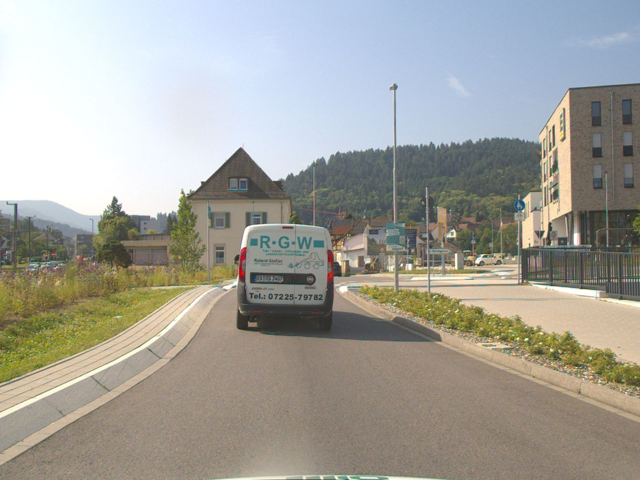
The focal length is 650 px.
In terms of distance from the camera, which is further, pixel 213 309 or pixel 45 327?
pixel 213 309

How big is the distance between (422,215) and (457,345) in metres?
9.98

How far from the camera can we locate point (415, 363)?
338 inches

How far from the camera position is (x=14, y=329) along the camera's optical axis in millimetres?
10533

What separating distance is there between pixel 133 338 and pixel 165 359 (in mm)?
1026

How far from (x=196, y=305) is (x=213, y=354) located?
227 inches

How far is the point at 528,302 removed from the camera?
17.7 metres

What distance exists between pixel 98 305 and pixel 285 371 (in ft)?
27.9

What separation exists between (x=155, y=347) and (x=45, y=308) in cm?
566

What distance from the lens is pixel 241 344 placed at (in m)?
9.61

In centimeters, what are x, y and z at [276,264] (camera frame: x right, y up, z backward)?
(-75, -39, -1098)

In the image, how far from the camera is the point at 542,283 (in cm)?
2320

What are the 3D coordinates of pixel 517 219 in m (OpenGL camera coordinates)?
(7.63, 0.76, -25.18)

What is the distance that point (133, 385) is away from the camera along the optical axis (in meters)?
6.69

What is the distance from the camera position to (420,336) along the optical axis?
36.4 feet

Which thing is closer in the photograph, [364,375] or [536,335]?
[364,375]

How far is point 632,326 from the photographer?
41.1ft

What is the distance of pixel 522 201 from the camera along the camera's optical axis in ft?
82.3

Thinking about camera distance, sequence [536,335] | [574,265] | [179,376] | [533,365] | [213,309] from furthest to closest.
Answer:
[574,265], [213,309], [536,335], [533,365], [179,376]

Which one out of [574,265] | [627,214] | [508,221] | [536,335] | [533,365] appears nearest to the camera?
[533,365]

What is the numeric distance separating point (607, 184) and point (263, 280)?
63665 mm

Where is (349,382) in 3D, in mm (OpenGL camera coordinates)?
(330, -1504, -7162)
